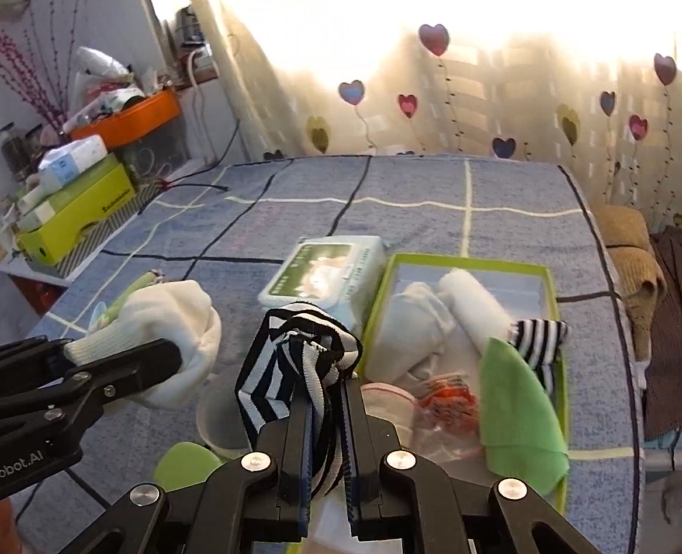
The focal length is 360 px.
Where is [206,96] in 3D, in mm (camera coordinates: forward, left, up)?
(757, 322, 448)

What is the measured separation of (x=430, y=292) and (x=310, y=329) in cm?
17.6

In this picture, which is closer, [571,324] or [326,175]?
[571,324]

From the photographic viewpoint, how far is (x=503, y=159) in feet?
1.75

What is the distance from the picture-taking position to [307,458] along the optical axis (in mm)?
80

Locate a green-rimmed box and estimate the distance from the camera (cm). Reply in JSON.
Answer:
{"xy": [560, 367], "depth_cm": 21.9}

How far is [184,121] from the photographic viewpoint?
816 millimetres

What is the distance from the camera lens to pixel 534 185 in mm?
466

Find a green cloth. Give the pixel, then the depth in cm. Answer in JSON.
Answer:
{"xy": [515, 415], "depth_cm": 19.4}

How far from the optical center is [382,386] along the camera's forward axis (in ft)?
0.73

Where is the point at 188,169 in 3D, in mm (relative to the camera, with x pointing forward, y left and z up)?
(822, 380, 275)

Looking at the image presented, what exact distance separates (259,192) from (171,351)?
0.48 m

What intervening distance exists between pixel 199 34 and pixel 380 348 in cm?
85.7

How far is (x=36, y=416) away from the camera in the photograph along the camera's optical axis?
0.08 m

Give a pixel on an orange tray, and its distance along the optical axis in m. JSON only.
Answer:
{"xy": [129, 119], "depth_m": 0.645}

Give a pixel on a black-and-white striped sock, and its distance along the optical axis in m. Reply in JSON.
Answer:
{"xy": [294, 367], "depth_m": 0.118}

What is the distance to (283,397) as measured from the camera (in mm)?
125

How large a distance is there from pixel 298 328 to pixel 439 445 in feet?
0.49

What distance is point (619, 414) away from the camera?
197 mm

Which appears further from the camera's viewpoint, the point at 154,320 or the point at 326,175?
the point at 326,175

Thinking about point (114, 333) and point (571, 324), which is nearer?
point (114, 333)
